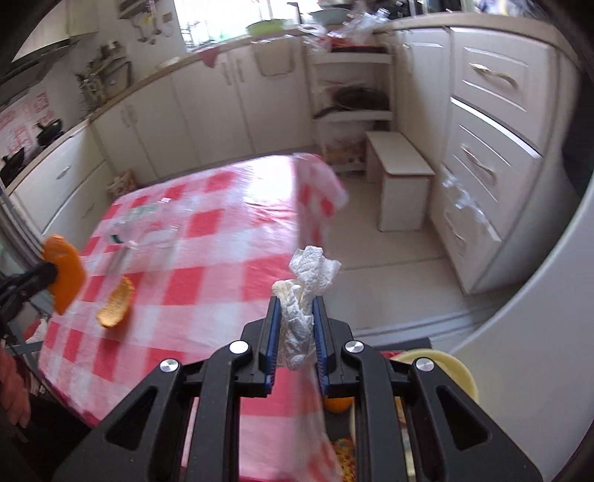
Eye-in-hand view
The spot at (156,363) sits 18.6 cm from the camera.
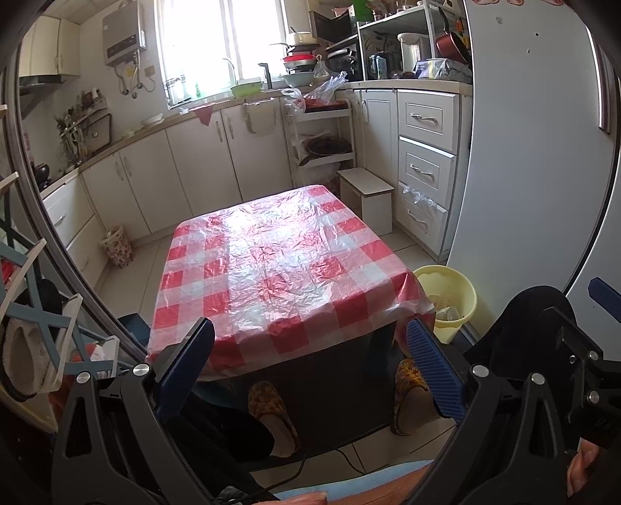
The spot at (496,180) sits 42.1 cm from the camera.
